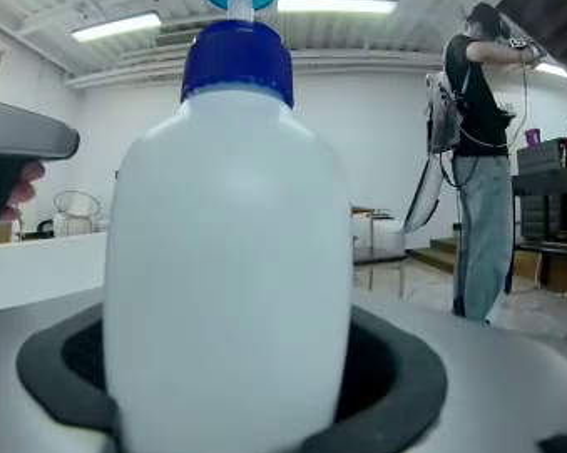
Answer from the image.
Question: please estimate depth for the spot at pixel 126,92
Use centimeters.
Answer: In this image, the depth of the spot at pixel 126,92 is roughly 301.4 centimeters.

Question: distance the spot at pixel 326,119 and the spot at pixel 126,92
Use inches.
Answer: Between the spot at pixel 326,119 and the spot at pixel 126,92, the distance is 122.3 inches.

